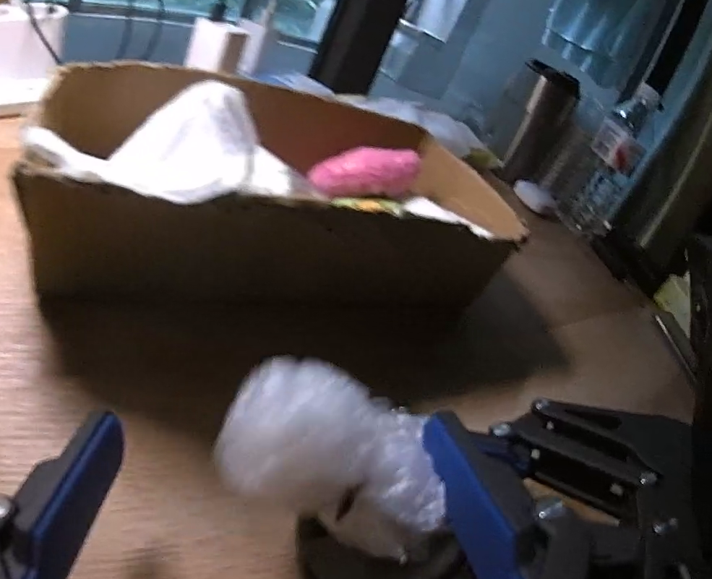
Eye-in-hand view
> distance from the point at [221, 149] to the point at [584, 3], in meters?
2.084 meters
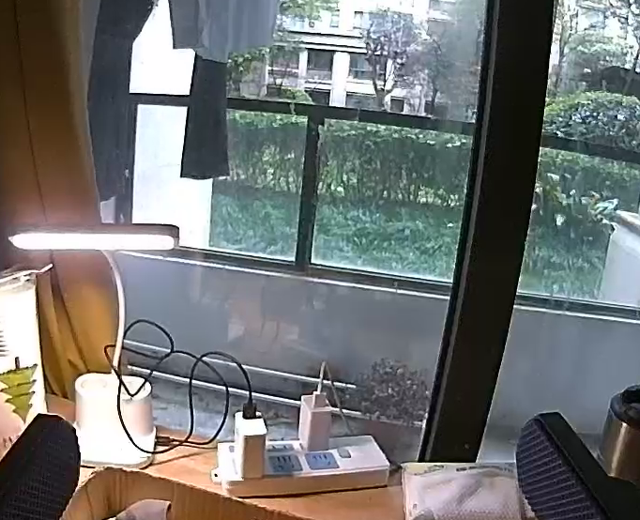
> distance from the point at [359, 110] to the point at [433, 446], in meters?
0.447 meters
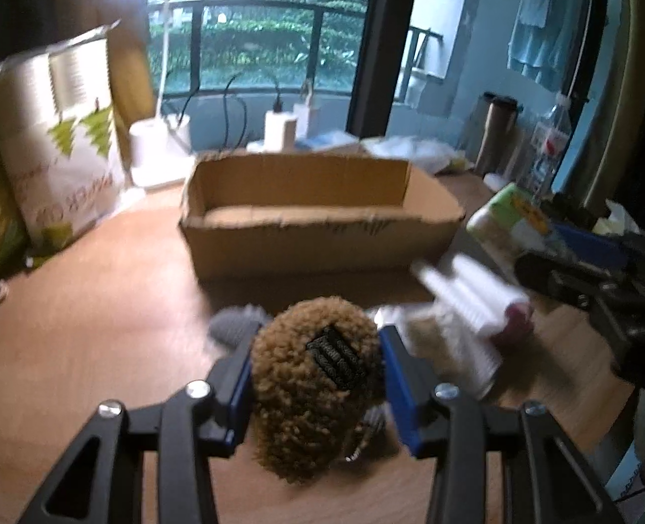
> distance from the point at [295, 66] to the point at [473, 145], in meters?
0.395 meters
